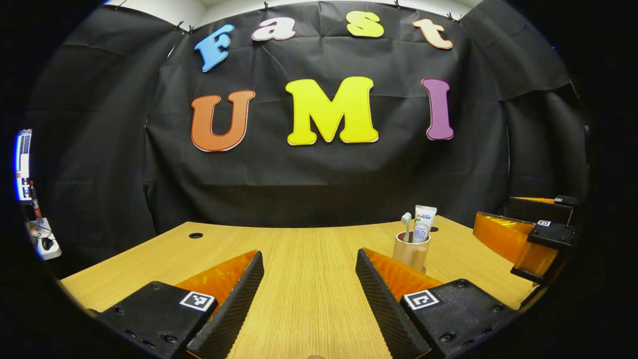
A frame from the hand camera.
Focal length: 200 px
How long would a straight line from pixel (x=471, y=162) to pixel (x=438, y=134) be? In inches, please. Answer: Around 8.5 in.
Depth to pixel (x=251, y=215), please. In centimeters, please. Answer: That's 69.0 cm.
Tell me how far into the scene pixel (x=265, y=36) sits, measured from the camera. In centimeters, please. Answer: Roughly 67.1 cm from the viewpoint.
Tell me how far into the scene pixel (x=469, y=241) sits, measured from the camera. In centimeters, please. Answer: Its depth is about 41.8 cm.
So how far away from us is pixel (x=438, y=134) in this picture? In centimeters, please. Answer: Estimated at 67.8 cm.
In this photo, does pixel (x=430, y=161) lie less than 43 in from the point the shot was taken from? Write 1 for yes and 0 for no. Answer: 1
